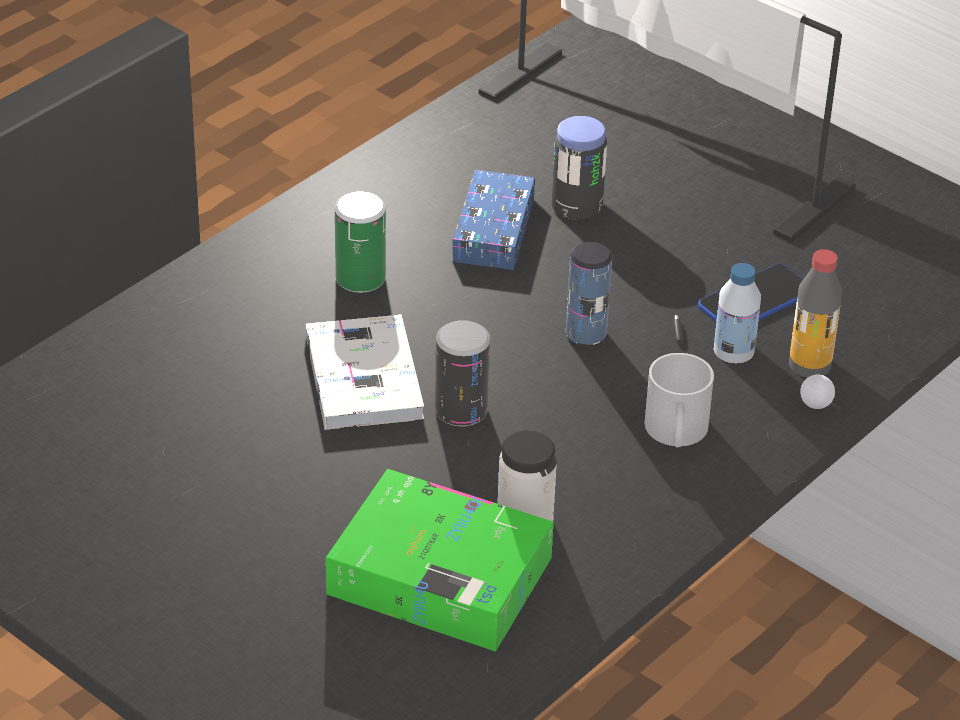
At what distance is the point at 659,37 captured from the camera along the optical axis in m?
3.549

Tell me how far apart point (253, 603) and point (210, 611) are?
5.0cm

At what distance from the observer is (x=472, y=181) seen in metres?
3.490

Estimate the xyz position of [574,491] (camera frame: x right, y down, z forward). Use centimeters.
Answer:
(11.4, 15.8, 308.2)

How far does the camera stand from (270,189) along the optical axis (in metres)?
4.965

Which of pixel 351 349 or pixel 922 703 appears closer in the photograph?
pixel 351 349

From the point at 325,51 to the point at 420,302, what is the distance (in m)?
2.079

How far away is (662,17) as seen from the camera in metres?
3.502

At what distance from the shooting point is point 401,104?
17.041 ft

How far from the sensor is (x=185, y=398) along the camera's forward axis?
3.194 meters

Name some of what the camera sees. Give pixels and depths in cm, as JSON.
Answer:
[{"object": "box", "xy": [440, 559], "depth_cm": 290.3}, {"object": "can", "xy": [588, 293], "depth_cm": 322.9}]

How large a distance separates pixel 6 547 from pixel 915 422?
4.914ft

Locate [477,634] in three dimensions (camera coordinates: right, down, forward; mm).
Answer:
(-3, 308, 2873)

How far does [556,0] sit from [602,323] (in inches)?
92.52

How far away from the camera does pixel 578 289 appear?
10.597 ft

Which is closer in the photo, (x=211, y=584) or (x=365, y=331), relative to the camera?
(x=211, y=584)

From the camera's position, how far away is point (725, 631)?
409.6cm

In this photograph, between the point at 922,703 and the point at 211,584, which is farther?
the point at 922,703
